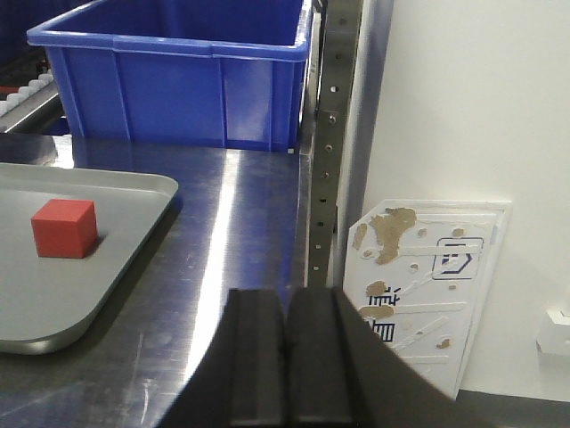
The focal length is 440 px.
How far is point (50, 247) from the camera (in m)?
0.352
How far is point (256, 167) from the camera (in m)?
0.548
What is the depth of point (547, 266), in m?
0.897
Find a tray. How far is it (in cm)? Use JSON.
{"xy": [53, 304], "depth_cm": 30.9}
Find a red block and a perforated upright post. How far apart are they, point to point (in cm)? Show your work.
Red block: at (62, 227), depth ≈ 34.3 cm
Perforated upright post: at (329, 134), depth ≈ 72.3 cm
Gap across the image ≈ 27.7 cm
Depth gap = 72.3 − 34.3 = 38.0 cm
Distance = √(gap across the image² + depth gap²) = √(27.7² + 38.0²) = 47.0 cm
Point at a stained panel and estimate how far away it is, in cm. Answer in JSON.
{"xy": [427, 277], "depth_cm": 89.9}
